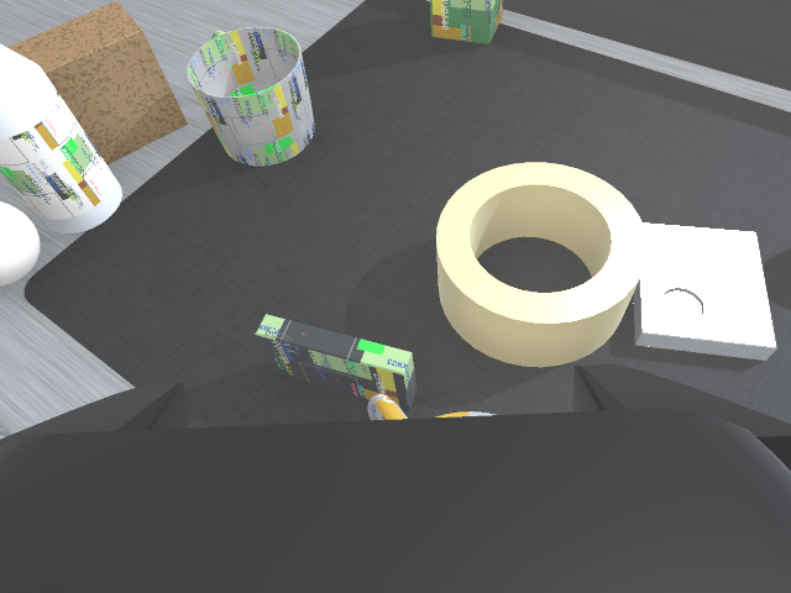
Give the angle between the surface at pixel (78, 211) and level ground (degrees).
89
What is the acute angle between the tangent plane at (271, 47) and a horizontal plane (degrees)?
88
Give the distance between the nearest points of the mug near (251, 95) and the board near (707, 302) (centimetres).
24.1
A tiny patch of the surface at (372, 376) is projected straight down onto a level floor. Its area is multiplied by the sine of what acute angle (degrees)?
0
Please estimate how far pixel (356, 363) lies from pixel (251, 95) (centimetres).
20.4
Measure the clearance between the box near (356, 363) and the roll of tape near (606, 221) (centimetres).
4.2
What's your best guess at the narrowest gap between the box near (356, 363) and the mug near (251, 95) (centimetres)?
16.1
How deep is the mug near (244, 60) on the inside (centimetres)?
6.2
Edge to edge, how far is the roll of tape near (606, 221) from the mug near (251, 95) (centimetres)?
14.5
